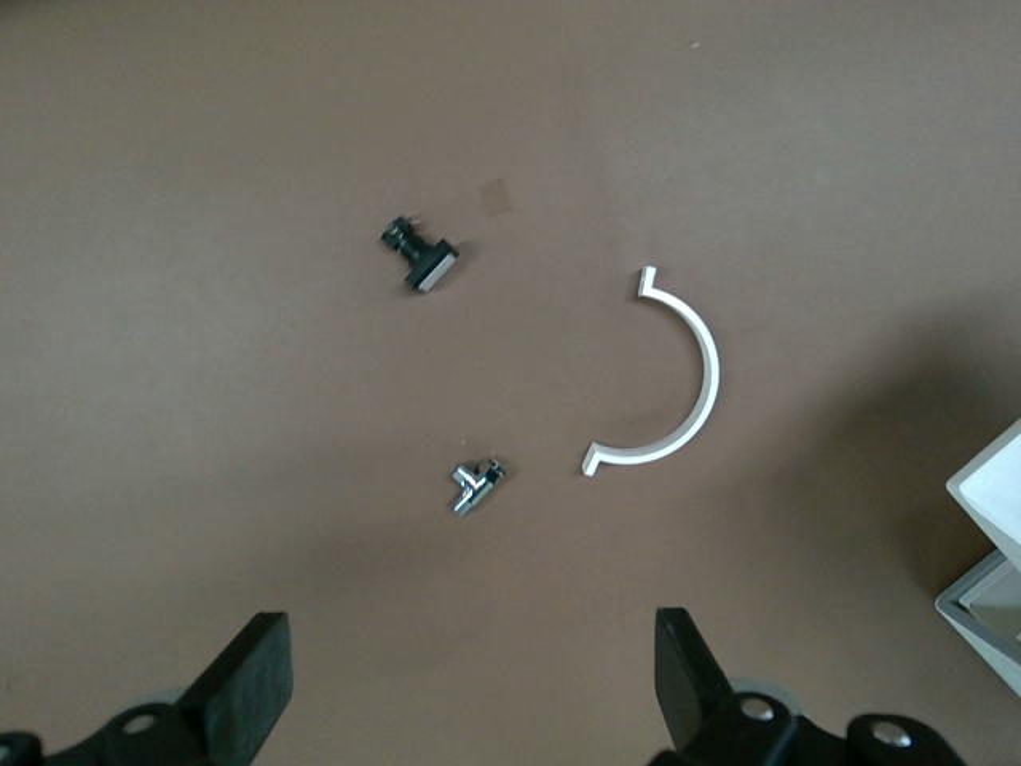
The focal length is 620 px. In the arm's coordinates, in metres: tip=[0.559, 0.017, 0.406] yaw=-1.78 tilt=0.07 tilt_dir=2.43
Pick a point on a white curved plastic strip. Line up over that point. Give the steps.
White curved plastic strip: pixel (622, 455)
Going straight down, the gripper lands at: (519, 391)
Error right in the picture ≈ 0.093 m
Error up in the picture ≈ -0.059 m
Picture right, in the arm's axes = (cos(yaw), sin(yaw)) = (cos(-1.78), sin(-1.78)) = (-0.208, -0.978)
Picture up, in the arm's axes = (-sin(yaw), cos(yaw)) = (0.978, -0.208)
Move = error right × picture right + error up × picture up = 0.093 × (-0.208, -0.978) + (-0.059) × (0.978, -0.208) = (-0.077, -0.079) m
Target = tip + move = (0.559, 0.017) + (-0.077, -0.079) = (0.482, -0.062) m
Length of the move = √((-0.077)² + (-0.079)²) = 0.110 m
Lined up already (within 0.02 m)? 0.110 ≥ 0.02, so no
